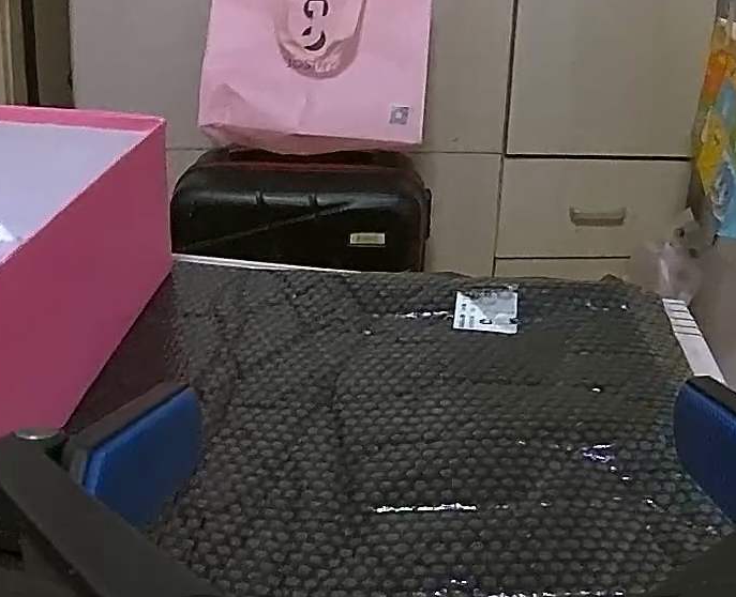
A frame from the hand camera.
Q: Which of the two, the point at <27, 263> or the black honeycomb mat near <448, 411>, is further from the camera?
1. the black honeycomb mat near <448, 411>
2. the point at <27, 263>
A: 1
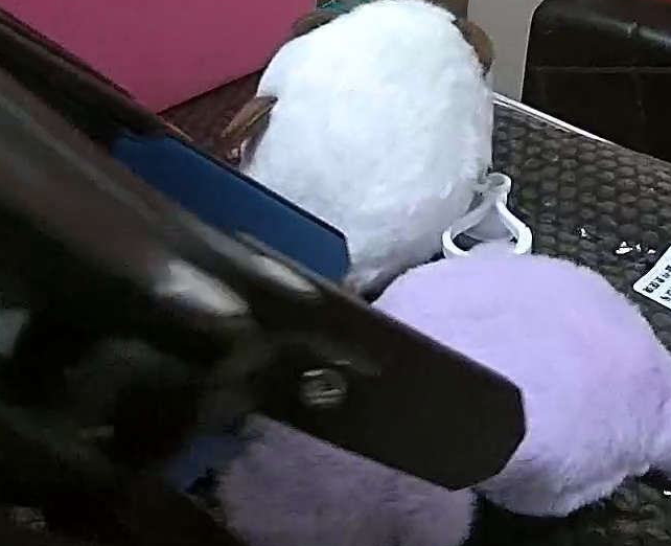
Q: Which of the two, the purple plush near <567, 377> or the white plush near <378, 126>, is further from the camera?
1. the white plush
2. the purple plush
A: 1
